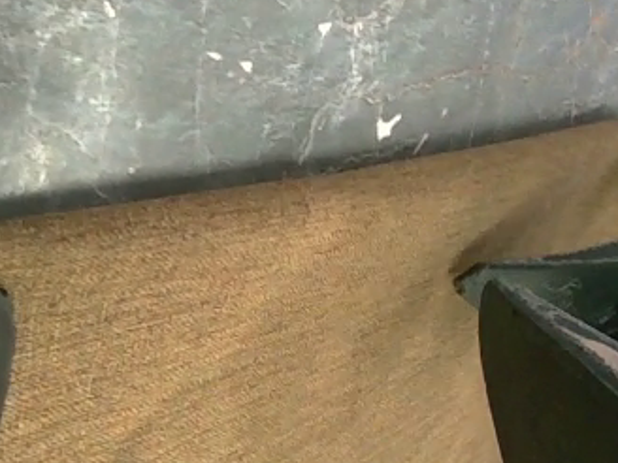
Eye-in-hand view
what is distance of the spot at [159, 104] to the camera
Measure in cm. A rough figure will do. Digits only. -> 16
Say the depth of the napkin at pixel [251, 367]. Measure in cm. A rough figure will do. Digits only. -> 22
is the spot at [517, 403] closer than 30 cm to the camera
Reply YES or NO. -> YES
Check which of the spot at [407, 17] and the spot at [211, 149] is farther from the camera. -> spot at [407, 17]
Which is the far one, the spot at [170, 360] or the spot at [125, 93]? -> spot at [170, 360]
